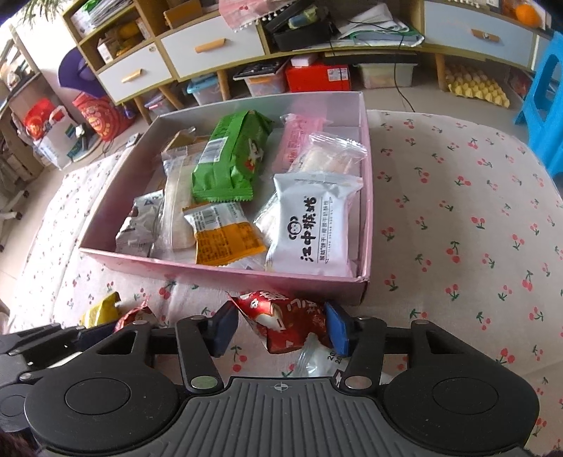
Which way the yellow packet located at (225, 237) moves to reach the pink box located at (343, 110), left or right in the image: right.
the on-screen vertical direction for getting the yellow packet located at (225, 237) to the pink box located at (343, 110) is up
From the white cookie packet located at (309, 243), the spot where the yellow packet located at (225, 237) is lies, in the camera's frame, 58 millimeters to the left, 4 millimeters up and 17 millimeters forward.
